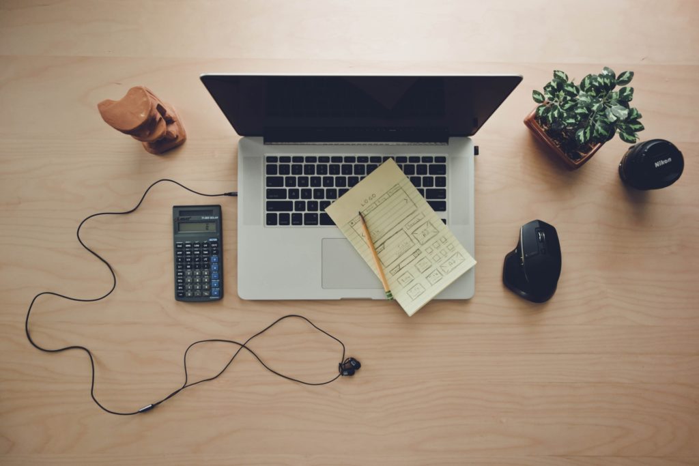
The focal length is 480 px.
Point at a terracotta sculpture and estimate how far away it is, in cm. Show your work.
Position in the image: (145, 119)
Edge pixels: (102, 100), (184, 140)
Apparent size = √((184 − 102)² + (140 − 100)²) = 91 px
True size ≈ 12.4 cm
Depth = focal length × true size ÷ apparent size = 480 × 12.4 ÷ 91 = 65.4 cm
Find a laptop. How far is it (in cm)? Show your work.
Position in the image: (335, 157)
Edge pixels: (239, 220), (519, 80)
Apparent size = √((519 − 239)² + (220 − 80)²) = 313 px
True size ≈ 46.0 cm
Depth = focal length × true size ÷ apparent size = 480 × 46.0 ÷ 313 = 70.5 cm
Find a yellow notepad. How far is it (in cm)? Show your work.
Position in the image: (401, 235)
Edge pixels: (358, 183), (442, 288)
Apparent size = √((442 − 358)² + (288 − 183)²) = 134 px
True size ≈ 19.8 cm
Depth = focal length × true size ÷ apparent size = 480 × 19.8 ÷ 134 = 70.9 cm
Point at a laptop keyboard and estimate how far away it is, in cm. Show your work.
Position in the image: (333, 180)
Edge pixels: (265, 192), (445, 172)
Apparent size = √((445 − 265)² + (192 − 172)²) = 181 px
True size ≈ 26.8 cm
Depth = focal length × true size ÷ apparent size = 480 × 26.8 ÷ 181 = 71.1 cm
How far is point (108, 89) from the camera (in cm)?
73.6
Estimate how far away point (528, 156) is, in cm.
74.3
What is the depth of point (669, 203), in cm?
74.4
